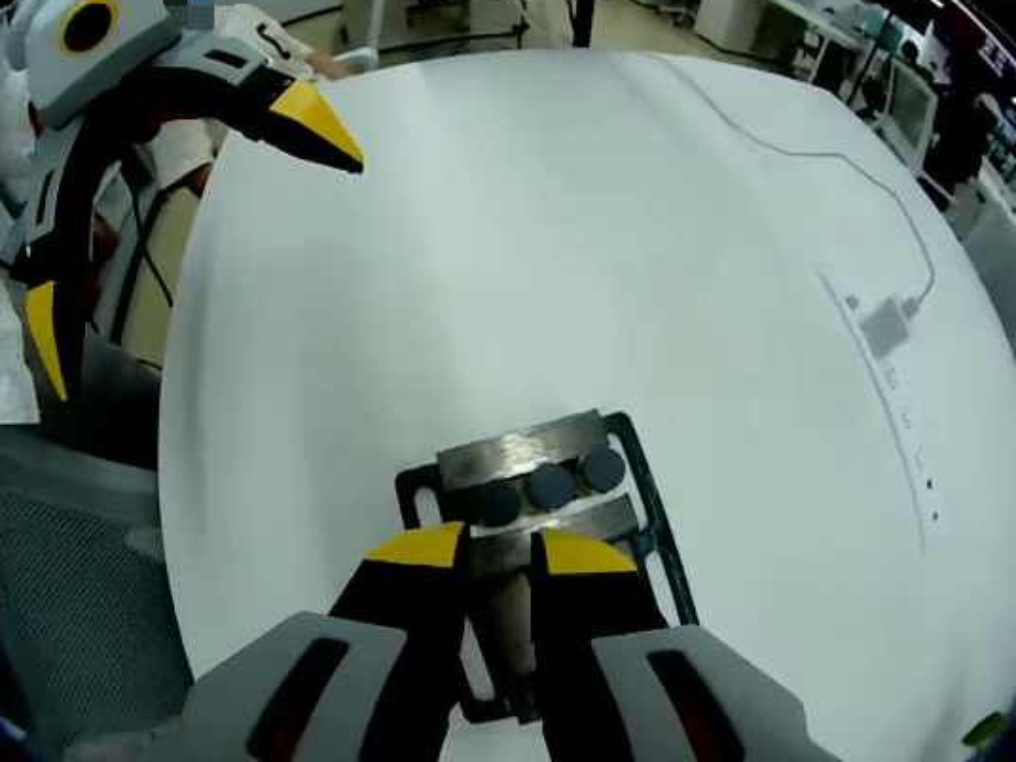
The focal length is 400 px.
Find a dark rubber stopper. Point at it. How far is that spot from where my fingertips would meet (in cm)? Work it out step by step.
Where the fingertips would meet: pixel (500, 518), depth ≈ 12.5 cm
Dark rubber stopper: pixel (552, 486), depth ≈ 15.1 cm
Forward = object depth − fingertip depth = 15.1 − 12.5 = 2.6 cm
Right of the fingertips ≈ 2.2 cm
Down from the fingertips ≈ -0.2 cm
Total distance = √(forward² + right² + down²) = √(2.6² + 2.2² + (-0.2)²) = 3.4 cm
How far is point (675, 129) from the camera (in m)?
0.374
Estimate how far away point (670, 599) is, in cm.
17.3
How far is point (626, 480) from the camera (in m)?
0.208
